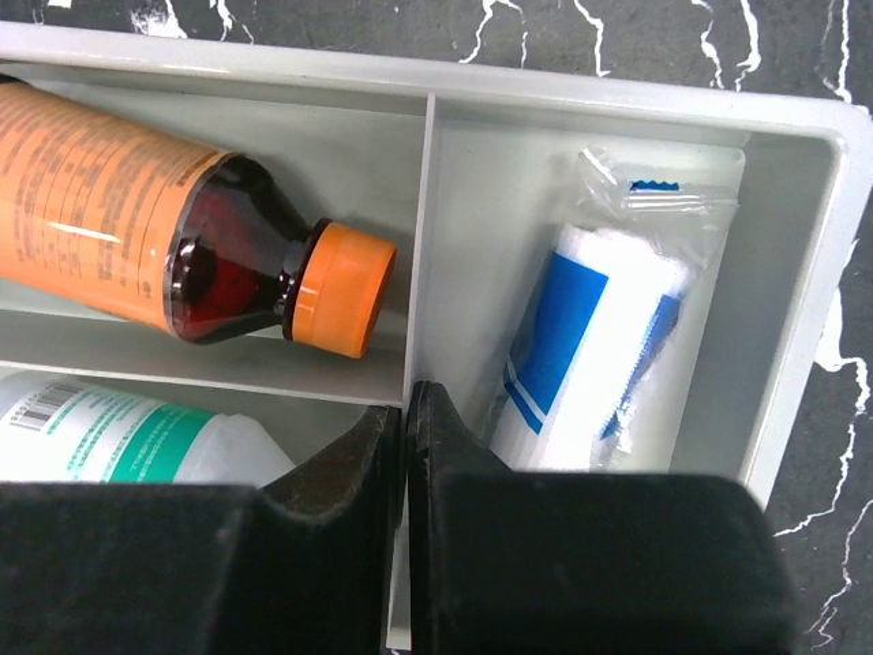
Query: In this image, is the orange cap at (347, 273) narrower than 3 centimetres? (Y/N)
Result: Y
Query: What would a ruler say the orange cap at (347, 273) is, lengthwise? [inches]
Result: 1.1
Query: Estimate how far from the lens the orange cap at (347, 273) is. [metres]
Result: 0.122
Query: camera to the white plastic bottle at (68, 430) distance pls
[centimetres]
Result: 13.0
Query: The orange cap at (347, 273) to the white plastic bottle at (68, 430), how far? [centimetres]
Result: 8.0
